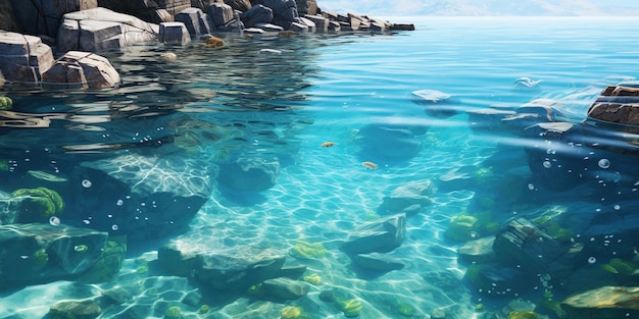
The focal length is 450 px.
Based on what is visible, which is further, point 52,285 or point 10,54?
point 10,54

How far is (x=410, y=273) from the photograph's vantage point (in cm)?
589

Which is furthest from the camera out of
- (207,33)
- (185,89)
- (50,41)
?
(207,33)

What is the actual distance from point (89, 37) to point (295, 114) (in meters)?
9.73

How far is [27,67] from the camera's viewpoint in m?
9.12

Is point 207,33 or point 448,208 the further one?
point 207,33

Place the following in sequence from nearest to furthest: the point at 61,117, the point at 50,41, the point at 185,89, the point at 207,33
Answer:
the point at 61,117 < the point at 185,89 < the point at 50,41 < the point at 207,33

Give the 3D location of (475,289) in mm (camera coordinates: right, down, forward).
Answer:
(1888, 1585, 5512)

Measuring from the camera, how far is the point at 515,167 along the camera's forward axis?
7371 mm

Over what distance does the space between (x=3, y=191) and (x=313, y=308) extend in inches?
204

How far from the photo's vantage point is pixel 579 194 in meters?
6.39

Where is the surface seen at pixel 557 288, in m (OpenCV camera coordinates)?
(2.78, 1.51, 5.30)

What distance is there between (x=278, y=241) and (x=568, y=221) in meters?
3.92

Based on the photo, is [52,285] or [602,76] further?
[602,76]

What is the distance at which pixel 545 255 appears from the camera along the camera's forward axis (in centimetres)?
556

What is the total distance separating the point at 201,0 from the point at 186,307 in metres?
22.1

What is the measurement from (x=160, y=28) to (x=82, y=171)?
39.4 ft

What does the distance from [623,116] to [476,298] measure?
357 cm

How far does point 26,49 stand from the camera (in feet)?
30.1

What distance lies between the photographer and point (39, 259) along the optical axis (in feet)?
18.2

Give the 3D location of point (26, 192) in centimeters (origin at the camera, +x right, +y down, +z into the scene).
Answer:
(-433, 48, 670)

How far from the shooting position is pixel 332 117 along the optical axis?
27.7ft

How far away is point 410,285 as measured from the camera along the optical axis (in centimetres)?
560
